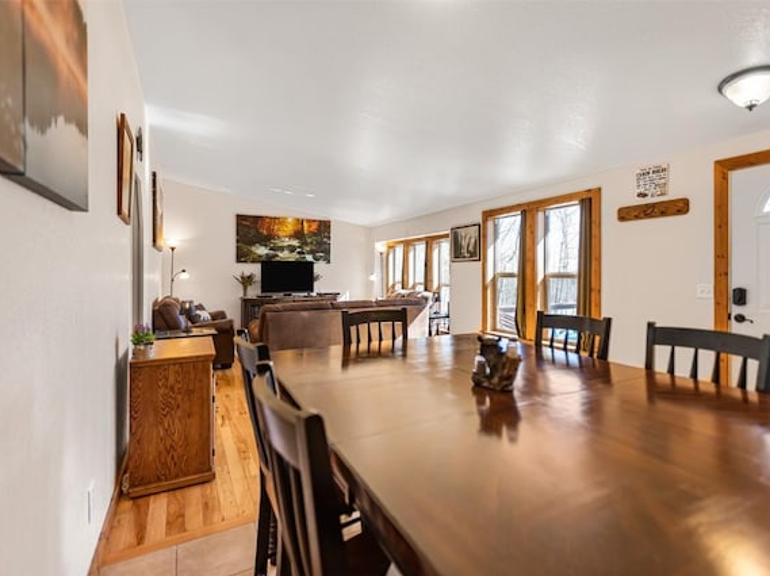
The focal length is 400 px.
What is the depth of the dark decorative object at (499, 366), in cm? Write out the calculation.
Opposite edges: (500, 336), (492, 390)
Real span: about 18.9 cm
Apparent span = sqrt((500 - 492)^2 + (390 - 336)^2) = 55 px
Depth = focal length * real span / apparent span = 400 * 18.9 / 55 = 137.5 cm
